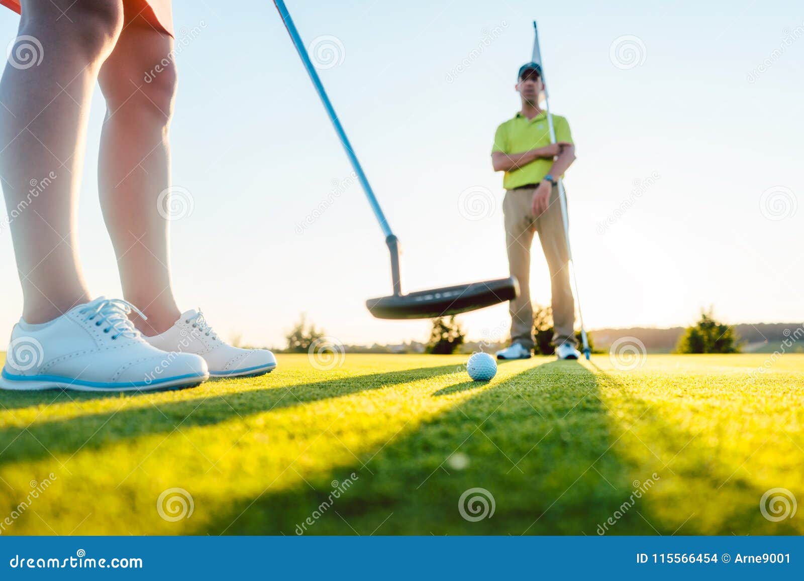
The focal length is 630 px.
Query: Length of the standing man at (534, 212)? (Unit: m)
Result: 1.79 meters
